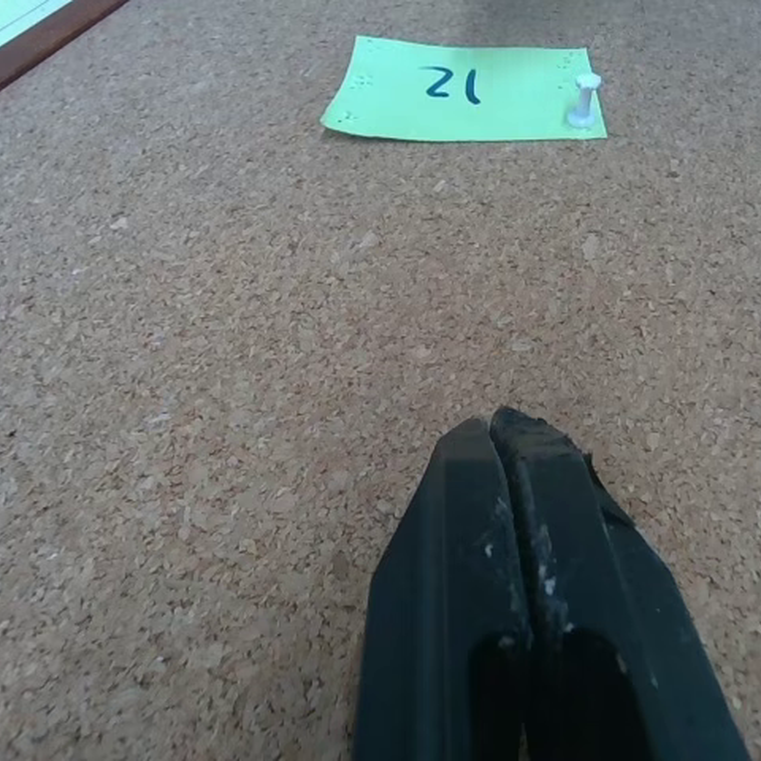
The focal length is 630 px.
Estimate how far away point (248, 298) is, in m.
0.13
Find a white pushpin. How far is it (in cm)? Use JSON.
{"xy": [581, 118], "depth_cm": 16.5}
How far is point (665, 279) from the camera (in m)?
0.13
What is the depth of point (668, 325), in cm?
11.8
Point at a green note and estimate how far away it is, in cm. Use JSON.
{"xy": [405, 91], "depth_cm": 17.9}
